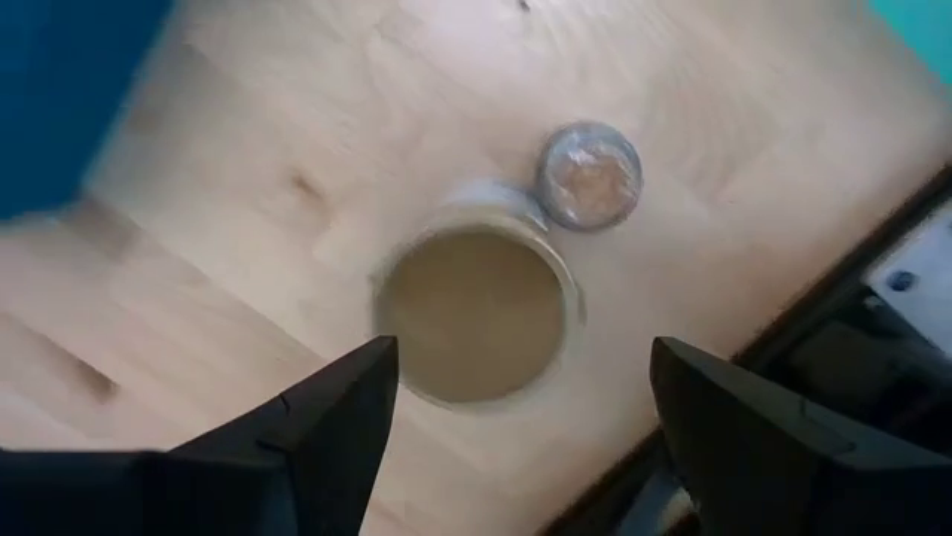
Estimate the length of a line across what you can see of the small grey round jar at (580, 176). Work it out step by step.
True size ~ 3.8 cm
Opposite edges: (537, 176), (641, 176)
Size in the image = 641 - 537 = 104 px
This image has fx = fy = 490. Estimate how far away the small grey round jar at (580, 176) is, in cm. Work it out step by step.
Depth = focal length * true size / size in the image = 490 * 3.8 / 104 = 17.9 cm
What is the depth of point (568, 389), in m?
0.264
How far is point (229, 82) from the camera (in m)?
0.228
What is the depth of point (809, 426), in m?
0.066
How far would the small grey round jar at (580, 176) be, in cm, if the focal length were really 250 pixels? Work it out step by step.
Depth = focal length * true size / size in the image = 250 * 3.8 / 104 = 9.1 cm
